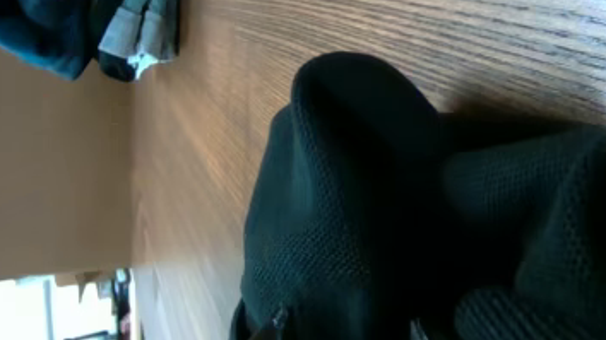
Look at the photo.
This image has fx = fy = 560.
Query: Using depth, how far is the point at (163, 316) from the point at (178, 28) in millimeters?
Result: 328
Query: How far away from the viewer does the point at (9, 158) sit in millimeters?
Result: 882
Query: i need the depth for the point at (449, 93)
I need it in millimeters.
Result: 127
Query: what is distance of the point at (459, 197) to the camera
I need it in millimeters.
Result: 101
